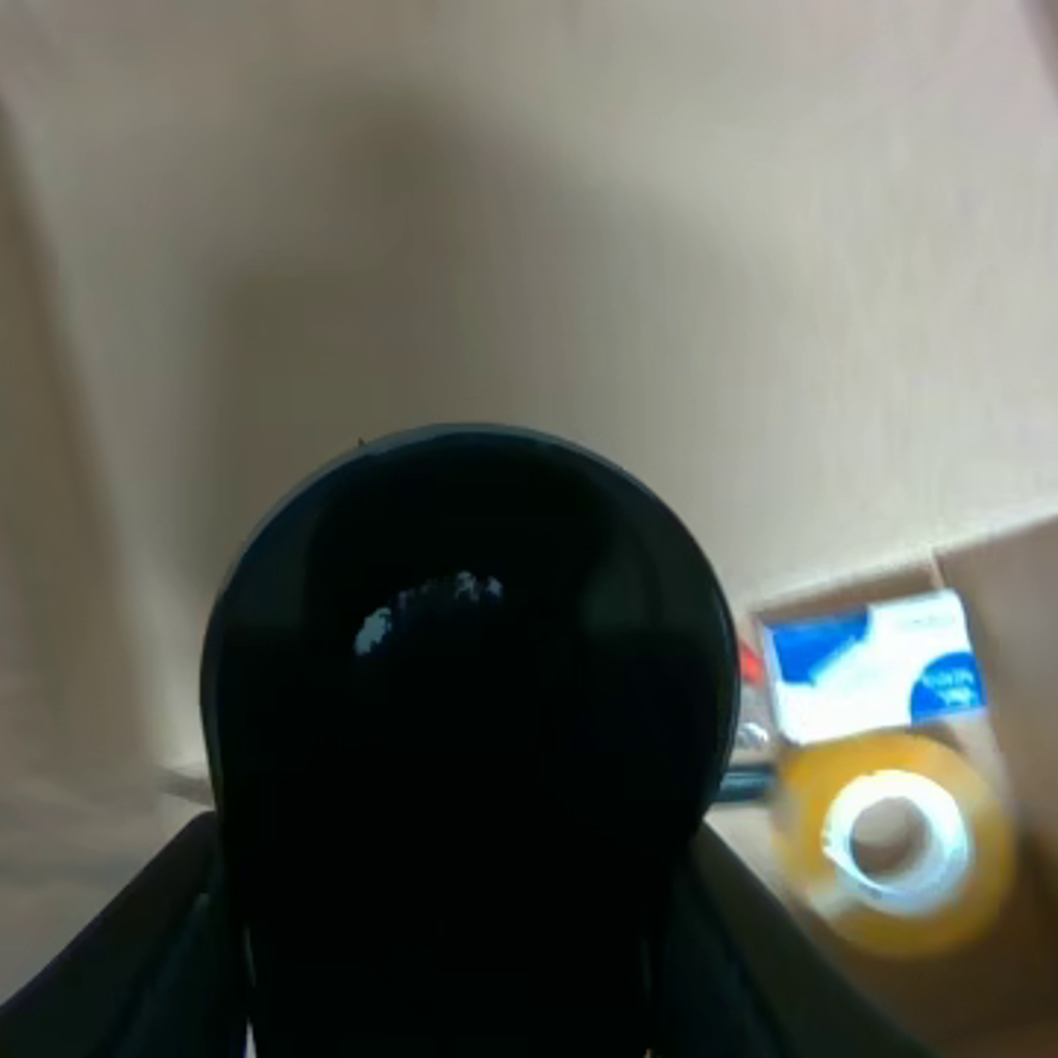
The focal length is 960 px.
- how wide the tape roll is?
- 61 millimeters
